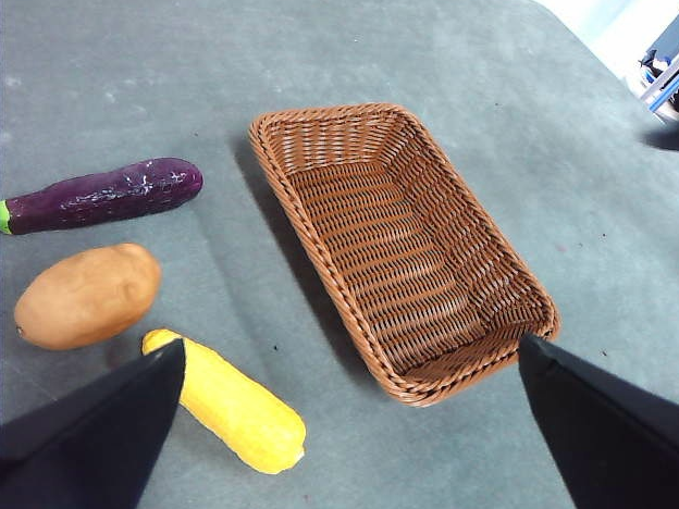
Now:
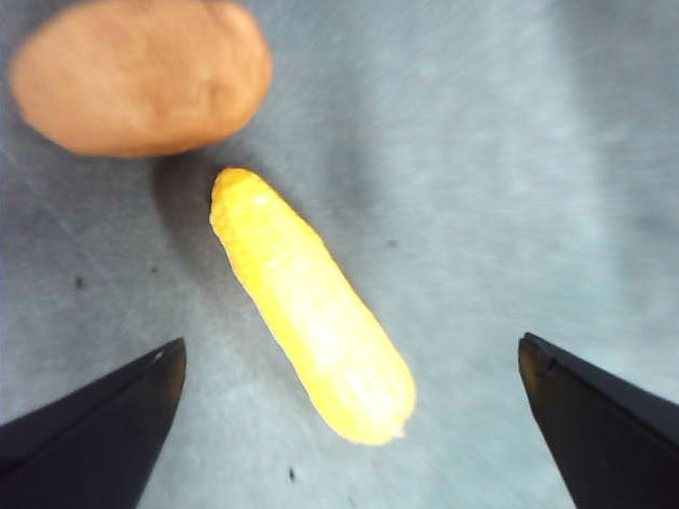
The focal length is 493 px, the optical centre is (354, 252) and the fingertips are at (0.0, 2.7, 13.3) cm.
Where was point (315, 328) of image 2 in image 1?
[222, 400]
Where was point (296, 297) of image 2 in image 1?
[206, 386]
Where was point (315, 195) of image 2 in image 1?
[213, 334]
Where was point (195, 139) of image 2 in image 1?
[123, 319]
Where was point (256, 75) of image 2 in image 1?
[149, 272]
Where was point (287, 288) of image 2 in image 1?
[199, 383]
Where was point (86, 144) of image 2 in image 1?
[61, 338]
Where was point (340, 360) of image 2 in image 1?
[243, 414]
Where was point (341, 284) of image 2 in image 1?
[234, 372]
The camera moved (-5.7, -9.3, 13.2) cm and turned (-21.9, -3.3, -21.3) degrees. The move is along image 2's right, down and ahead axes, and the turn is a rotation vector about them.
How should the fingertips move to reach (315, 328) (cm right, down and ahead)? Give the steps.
Same point in image 1: (222, 400)
Lens distortion: small
With the camera's turn undone = (222, 400) rotated by (21.9, 3.3, 21.3) degrees = (245, 160)
Shift in y = 160 − 328 = -168 px
Pixels from centre = 160 − 252 = -92 px
Depth = (focal length × move down − pixels from centre × move ahead) / shift = (493 × (-9.3) − (-92) × 13.2) / (-168) = (-4584.9 − (-1214.4)) / (-168) = -3370.5 / (-168) = 20.1 cm
Right of the camera = (x − centre x) × depth / focal length = (315 − 354) × 20.1 / 493 = -1.6 cm
Down from the camera = (y − centre y) × depth / focal length = (328 − 252) × 20.1 / 493 = 3.1 cm
Offset = (right, down, depth) − fingertips = (-1.6, 3.1, 20.1) − (0.0, 2.7, 13.3) = (-1.6, 0.4, 6.8) cm
Is that point where the fingertips would close? no
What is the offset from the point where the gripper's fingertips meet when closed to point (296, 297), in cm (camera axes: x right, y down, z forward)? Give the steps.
Same point in image 1: (206, 386)
Lens distortion: small
With the camera's turn undone = (206, 386) rotated by (21.9, 3.3, 21.3) degrees = (234, 142)
Shift in y = 142 − 297 = -155 px
Pixels from centre = 142 − 252 = -110 px
Depth = (focal length × move down − pixels from centre × move ahead) / shift = (493 × (-9.3) − (-110) × 13.2) / (-155) = (-4584.9 − (-1452)) / (-155) = -3132.9 / (-155) = 20.2 cm
Right of the camera = (x − centre x) × depth / focal length = (296 − 354) × 20.2 / 493 = -2.4 cm
Down from the camera = (y − centre y) × depth / focal length = (297 − 252) × 20.2 / 493 = 1.8 cm
Offset = (right, down, depth) − fingertips = (-2.4, 1.8, 20.2) − (0.0, 2.7, 13.3) = (-2.4, -0.9, 6.9) cm
Is that point where the fingertips would close? no
